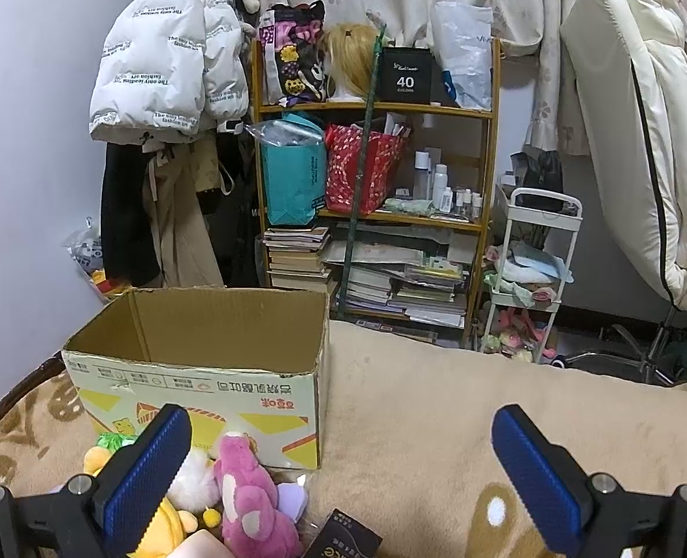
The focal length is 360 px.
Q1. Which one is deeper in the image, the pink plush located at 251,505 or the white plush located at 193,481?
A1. The white plush

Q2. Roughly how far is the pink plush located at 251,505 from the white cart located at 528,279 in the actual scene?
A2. 85.6 cm

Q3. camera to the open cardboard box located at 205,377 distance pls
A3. 24.5 cm

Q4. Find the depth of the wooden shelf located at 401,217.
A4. 100.7 cm

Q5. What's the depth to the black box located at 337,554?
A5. 19.8 cm

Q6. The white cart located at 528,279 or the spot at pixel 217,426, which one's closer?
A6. The spot at pixel 217,426

